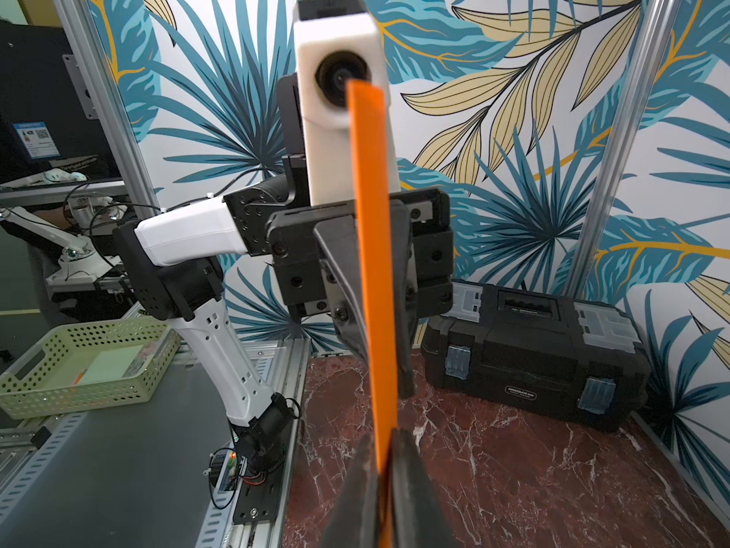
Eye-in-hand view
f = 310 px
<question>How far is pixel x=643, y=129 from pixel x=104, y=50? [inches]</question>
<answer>40.4 in.</answer>
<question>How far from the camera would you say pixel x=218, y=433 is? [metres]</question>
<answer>0.665 m.</answer>
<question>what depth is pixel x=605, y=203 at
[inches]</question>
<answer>27.0 in.</answer>
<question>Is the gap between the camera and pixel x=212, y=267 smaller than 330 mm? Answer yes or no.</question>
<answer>No.</answer>
